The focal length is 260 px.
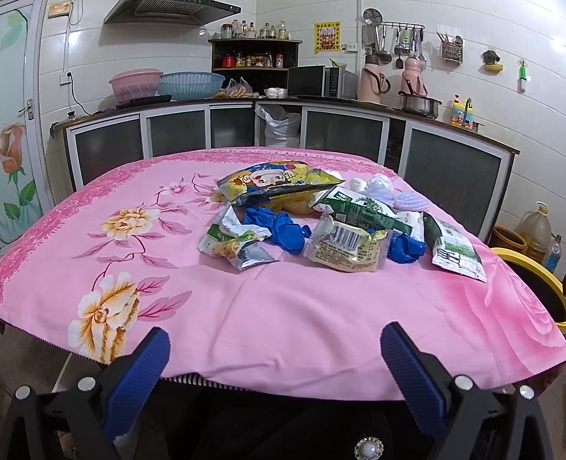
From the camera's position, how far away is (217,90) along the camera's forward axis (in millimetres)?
1753

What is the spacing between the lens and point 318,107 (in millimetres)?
1582

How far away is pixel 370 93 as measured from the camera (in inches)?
63.98

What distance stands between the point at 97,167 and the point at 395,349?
155.3cm

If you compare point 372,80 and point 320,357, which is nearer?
point 320,357

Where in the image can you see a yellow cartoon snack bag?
(275, 179)

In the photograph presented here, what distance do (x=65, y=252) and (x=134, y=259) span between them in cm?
11.4

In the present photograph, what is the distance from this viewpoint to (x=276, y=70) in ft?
6.966

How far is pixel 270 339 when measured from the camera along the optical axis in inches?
7.10

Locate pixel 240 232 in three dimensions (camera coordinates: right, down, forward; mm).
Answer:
(-42, 2, 261)

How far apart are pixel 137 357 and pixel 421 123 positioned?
1.515m

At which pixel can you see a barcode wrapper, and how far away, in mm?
[346, 248], 246 mm

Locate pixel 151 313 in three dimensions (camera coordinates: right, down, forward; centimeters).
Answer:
(-10.9, 6.8, 19.0)

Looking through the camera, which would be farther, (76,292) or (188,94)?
(188,94)

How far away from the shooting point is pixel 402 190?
0.569 m

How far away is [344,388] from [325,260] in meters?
0.126

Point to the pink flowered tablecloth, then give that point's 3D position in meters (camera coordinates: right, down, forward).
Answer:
[173,289], at (-0.098, 0.051, 0.215)

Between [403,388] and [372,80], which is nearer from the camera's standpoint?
[403,388]

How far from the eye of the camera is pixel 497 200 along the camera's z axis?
1.038 meters

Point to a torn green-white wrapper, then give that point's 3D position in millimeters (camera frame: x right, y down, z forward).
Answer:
[232, 241], at (-47, 11, 242)

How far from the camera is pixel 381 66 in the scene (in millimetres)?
1644
